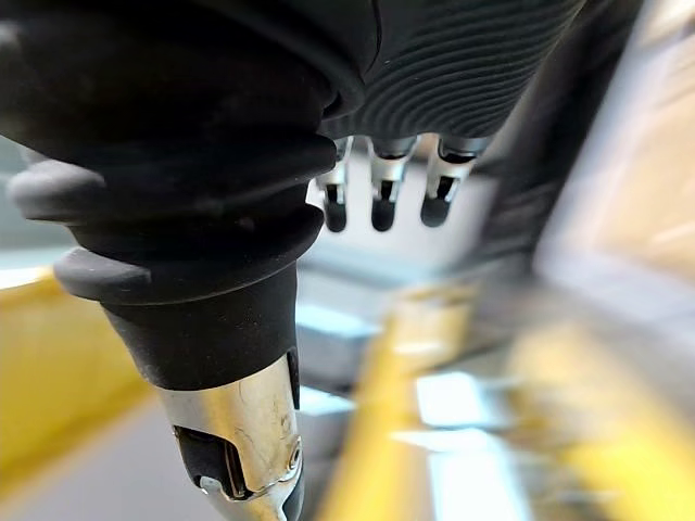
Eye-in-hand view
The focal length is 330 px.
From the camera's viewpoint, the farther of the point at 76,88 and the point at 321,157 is the point at 321,157.
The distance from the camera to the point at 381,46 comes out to 61mm.
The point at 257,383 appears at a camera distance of 78mm.
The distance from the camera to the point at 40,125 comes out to 44mm.
